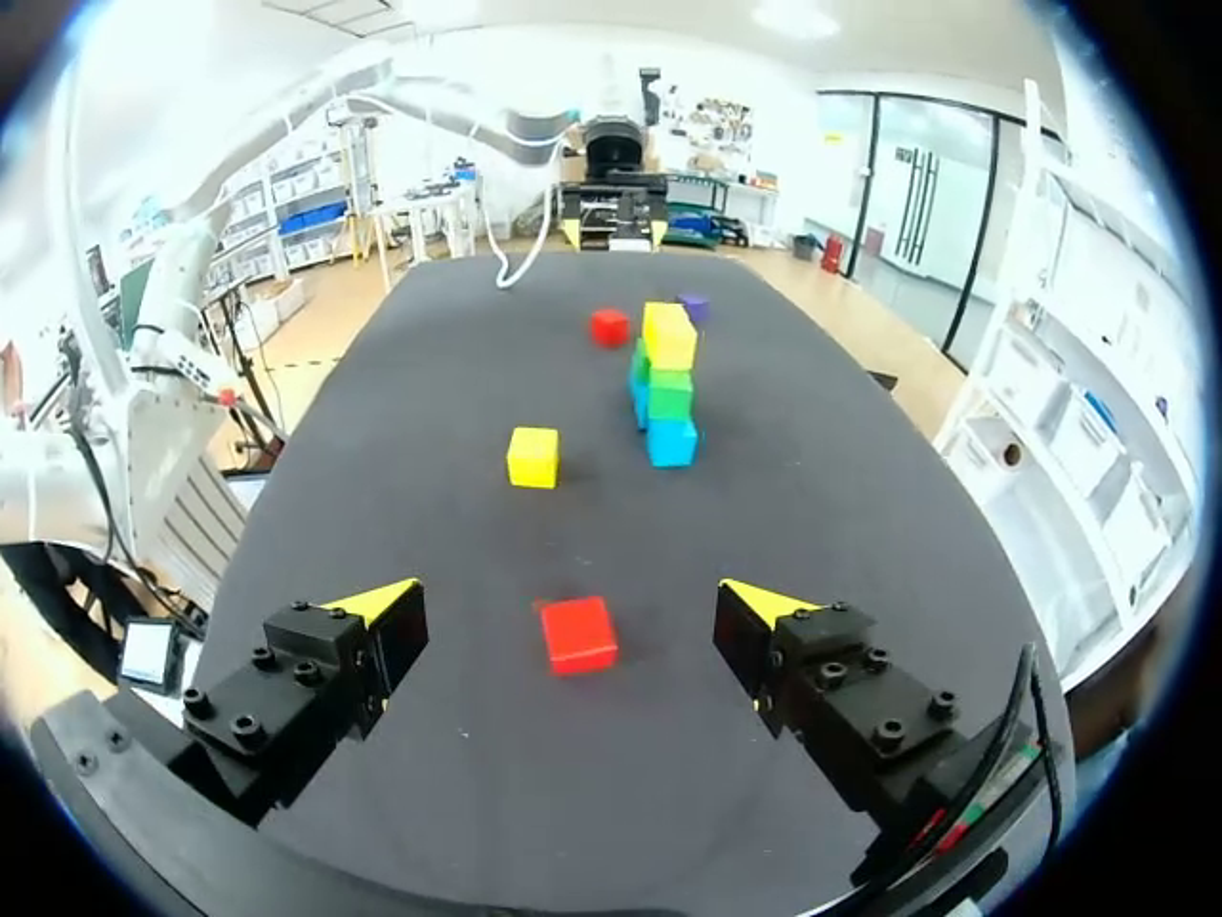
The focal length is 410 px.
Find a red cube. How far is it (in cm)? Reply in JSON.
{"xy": [579, 631], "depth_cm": 17.7}
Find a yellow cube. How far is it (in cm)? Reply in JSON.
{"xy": [531, 457], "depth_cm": 26.7}
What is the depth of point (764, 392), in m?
0.386
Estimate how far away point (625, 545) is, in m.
0.251
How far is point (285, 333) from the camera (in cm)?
230.0
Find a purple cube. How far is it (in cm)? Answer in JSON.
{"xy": [697, 304], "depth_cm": 48.5}
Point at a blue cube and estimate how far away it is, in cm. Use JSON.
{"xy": [673, 438], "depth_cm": 29.1}
